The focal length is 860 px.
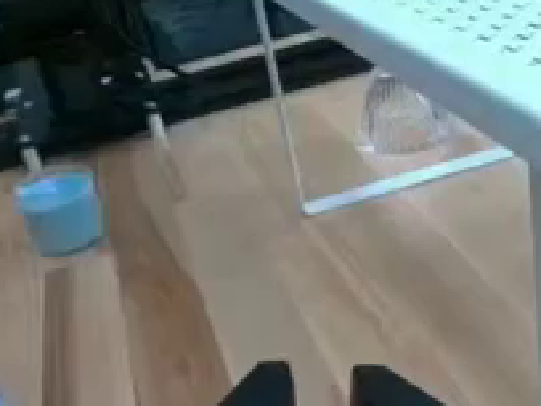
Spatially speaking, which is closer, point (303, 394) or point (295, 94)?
point (303, 394)

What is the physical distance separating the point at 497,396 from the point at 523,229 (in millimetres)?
141

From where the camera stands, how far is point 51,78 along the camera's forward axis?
716 millimetres

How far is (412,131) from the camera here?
0.601 meters

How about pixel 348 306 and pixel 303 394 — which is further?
pixel 348 306

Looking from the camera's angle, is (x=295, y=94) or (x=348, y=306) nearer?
(x=348, y=306)

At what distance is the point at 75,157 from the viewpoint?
72.1 cm

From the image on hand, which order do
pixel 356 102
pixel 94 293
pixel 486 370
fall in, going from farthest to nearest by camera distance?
pixel 356 102, pixel 94 293, pixel 486 370

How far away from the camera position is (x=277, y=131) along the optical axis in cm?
67.5

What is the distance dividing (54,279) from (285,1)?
0.747 feet

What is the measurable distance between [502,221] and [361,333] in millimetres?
122

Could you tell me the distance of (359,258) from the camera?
0.471 metres

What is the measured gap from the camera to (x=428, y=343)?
388mm

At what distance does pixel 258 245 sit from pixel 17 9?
0.288 meters

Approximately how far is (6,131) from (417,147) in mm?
376

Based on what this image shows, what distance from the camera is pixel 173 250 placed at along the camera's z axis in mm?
523

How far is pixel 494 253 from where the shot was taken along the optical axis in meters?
0.446

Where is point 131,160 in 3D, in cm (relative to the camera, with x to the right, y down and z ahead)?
(-11.1, -3.3, 68.8)

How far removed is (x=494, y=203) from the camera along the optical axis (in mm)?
497

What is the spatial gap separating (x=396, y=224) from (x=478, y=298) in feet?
0.310

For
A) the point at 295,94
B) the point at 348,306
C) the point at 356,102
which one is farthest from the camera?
the point at 295,94

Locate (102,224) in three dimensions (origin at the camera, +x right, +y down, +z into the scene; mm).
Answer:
(-115, 15, 582)

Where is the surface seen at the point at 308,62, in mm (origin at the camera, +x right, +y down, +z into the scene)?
(35, -128, 797)
